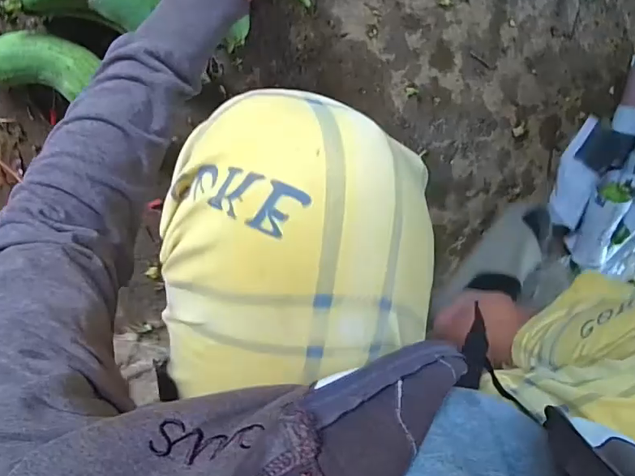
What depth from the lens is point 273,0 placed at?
479 mm

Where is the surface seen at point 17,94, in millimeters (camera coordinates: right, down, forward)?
(-344, -146, 472)

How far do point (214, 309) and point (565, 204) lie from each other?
0.629m

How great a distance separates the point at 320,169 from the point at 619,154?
68.5 cm

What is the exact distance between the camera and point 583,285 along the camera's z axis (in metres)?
0.551

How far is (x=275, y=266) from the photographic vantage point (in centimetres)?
21.4

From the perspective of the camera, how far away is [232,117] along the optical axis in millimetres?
224

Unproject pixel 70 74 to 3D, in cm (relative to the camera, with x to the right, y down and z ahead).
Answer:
(-24.5, -15.0, 42.5)

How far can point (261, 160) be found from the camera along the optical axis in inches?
8.17

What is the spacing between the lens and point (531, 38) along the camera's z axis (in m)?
0.567

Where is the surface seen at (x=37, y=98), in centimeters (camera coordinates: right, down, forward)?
(-31.9, -14.3, 48.1)

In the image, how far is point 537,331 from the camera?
1.756ft

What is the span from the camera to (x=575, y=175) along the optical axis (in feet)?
2.178

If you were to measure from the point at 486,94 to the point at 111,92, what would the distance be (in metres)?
0.467

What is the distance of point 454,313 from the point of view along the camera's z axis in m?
0.667

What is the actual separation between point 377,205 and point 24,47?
0.400m
